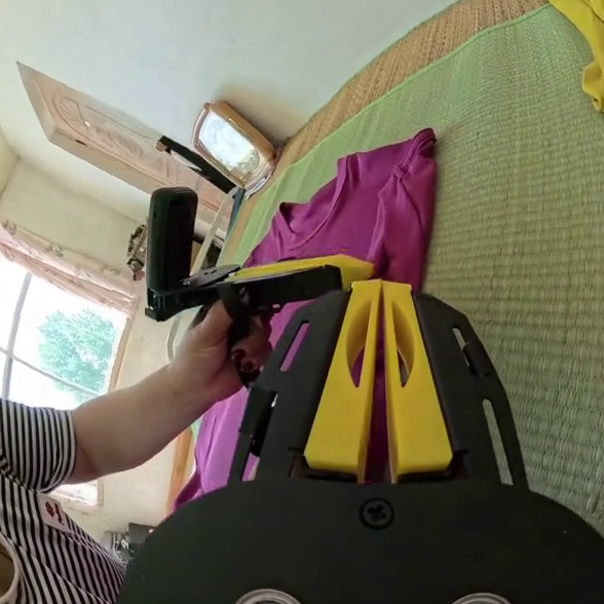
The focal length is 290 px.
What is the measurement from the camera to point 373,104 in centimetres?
43.0

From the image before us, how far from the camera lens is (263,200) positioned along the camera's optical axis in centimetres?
90.4

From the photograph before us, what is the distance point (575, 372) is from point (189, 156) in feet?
5.24

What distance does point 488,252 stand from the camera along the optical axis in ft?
0.49

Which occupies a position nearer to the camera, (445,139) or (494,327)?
(494,327)

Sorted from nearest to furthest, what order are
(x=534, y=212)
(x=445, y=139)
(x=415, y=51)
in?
1. (x=534, y=212)
2. (x=445, y=139)
3. (x=415, y=51)

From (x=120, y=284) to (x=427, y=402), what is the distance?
338.9 centimetres

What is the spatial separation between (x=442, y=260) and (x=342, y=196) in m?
0.21

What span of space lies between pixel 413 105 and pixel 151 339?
332.9 centimetres

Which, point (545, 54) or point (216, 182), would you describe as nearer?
point (545, 54)

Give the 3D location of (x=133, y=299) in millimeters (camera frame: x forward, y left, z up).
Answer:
(2878, 1817, 14)

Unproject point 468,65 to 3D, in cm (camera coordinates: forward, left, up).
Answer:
(22.9, -17.9, 28.6)

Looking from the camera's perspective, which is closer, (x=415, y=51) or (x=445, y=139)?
(x=445, y=139)

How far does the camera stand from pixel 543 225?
0.12 m

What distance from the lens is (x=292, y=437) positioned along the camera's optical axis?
0.07 m

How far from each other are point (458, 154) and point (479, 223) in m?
0.09

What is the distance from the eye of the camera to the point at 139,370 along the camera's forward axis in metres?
2.96

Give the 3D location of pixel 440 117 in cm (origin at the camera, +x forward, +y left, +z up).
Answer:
(24.6, -13.9, 20.2)

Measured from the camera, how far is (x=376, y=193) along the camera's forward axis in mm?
294

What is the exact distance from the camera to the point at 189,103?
945 millimetres

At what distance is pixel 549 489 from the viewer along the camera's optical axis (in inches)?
3.02

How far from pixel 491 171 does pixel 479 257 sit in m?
0.07

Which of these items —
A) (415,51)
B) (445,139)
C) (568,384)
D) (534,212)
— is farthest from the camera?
(415,51)
